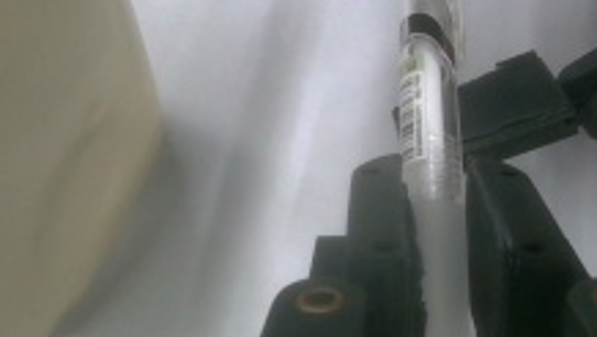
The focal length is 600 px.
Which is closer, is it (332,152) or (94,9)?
(94,9)

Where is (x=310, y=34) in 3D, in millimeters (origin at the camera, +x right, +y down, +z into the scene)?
(4, -42, 190)

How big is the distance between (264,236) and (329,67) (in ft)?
0.19

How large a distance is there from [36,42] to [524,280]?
7.5 centimetres

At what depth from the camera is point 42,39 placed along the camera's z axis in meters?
0.09

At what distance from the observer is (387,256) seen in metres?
0.08

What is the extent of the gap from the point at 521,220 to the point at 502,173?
0.049ft

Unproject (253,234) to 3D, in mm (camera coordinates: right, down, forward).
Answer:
(-12, 18, 165)

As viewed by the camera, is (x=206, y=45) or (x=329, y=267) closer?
(x=329, y=267)

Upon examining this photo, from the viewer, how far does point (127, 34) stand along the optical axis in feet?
0.40

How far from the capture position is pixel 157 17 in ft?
0.62

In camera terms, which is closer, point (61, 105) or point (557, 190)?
point (61, 105)

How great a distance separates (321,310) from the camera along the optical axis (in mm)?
69

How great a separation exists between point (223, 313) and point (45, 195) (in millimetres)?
63

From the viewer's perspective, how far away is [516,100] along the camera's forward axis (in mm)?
129

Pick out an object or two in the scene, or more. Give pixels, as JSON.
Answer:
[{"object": "black band", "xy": [428, 28]}]

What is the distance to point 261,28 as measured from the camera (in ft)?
0.62

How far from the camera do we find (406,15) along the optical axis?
0.10 meters
